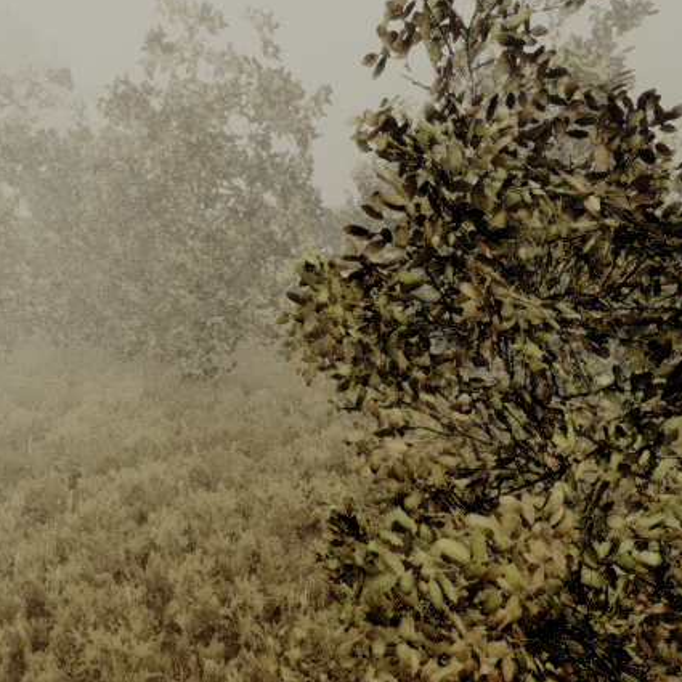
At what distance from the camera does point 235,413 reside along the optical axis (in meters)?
8.78

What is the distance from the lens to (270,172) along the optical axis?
7.95m

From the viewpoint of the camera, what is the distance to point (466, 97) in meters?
7.96

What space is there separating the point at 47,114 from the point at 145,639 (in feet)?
110

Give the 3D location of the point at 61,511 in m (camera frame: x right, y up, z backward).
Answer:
(-3.79, -2.29, -6.72)

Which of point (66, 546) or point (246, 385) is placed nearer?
point (66, 546)

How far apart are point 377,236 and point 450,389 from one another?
20.6ft

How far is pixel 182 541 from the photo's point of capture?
18.8ft

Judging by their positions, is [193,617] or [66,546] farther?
[66,546]

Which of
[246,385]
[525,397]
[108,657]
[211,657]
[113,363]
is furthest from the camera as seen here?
[113,363]

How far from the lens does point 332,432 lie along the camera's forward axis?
8147mm

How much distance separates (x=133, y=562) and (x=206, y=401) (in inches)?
154

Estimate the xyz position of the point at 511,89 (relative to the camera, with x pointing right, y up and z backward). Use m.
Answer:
(0.64, 0.97, -2.00)

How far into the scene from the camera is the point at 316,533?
657 cm

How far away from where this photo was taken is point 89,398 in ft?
30.5

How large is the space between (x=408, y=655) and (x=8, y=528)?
21.4 feet

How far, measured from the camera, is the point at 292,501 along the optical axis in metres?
6.43

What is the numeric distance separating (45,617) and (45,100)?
963 cm

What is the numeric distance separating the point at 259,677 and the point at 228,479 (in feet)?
9.54

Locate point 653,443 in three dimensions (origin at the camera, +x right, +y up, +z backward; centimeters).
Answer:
(132, -43, -245)

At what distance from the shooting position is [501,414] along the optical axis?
241 centimetres

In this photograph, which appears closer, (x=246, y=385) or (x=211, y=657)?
(x=211, y=657)

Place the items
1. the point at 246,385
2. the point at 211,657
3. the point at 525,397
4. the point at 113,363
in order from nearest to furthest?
the point at 525,397
the point at 211,657
the point at 246,385
the point at 113,363
